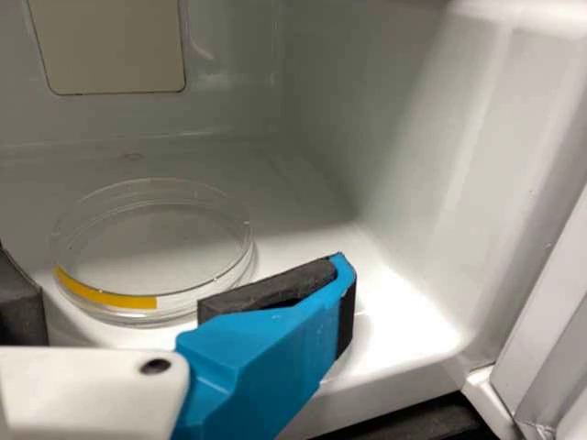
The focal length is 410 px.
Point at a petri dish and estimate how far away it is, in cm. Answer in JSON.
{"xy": [143, 247], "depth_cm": 22.3}
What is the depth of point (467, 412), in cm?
19.3
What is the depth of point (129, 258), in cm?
21.6
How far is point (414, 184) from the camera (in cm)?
19.6
